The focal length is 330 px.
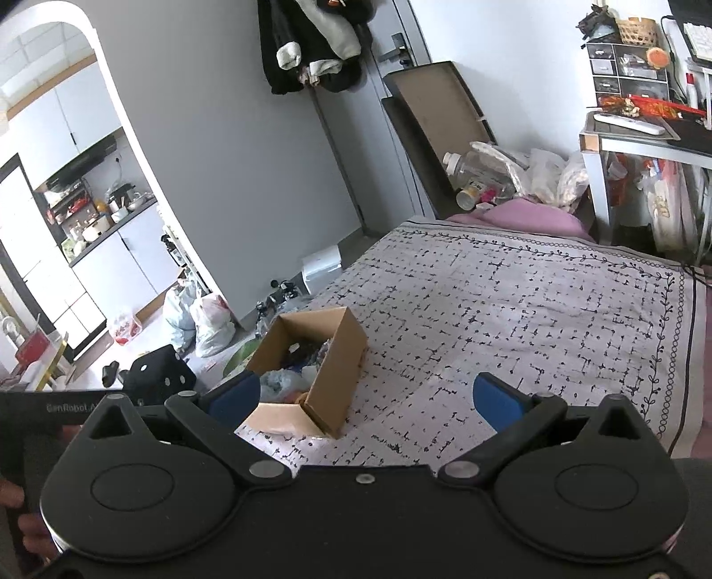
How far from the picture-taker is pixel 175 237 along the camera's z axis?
1.514 m

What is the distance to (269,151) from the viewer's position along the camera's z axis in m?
1.480

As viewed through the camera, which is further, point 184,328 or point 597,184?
point 184,328

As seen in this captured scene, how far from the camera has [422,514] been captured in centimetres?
4.5

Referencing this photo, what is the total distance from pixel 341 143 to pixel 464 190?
0.981 meters

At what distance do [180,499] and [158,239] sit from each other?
2.705 m

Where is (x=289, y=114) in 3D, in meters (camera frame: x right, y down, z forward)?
(-0.385, -0.907, 1.485)

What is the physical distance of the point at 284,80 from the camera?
1269 millimetres

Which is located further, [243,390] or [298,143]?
[298,143]

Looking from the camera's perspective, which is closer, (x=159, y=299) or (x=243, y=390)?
(x=243, y=390)

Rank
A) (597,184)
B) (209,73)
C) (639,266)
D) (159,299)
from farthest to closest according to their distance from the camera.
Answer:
(159,299) → (209,73) → (597,184) → (639,266)

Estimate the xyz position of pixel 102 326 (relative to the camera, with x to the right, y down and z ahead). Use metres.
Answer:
(-2.374, 0.302, 2.294)

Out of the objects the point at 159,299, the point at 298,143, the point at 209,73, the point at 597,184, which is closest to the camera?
the point at 597,184

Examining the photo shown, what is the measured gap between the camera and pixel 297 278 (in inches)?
66.99

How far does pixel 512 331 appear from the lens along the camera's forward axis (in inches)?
19.01

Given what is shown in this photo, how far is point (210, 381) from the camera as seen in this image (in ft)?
4.547

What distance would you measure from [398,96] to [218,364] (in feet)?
4.491

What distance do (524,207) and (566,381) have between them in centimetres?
50.3

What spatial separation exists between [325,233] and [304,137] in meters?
0.544

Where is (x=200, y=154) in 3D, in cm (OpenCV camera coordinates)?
(-73.6, -61.5, 125.8)

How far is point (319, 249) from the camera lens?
182.3cm

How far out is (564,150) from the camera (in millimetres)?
872

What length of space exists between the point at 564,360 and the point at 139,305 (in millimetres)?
2769
